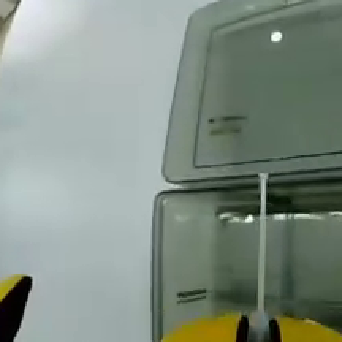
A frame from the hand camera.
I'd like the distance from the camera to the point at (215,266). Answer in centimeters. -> Roughly 19.4 cm.
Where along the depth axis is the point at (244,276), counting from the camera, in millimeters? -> Roughly 180 mm.
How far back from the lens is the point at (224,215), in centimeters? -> Roughly 19.6 cm.
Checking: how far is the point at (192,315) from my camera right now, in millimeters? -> Roughly 177 mm.
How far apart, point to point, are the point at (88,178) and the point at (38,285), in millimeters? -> Roughly 155 mm.
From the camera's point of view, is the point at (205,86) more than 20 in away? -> No.
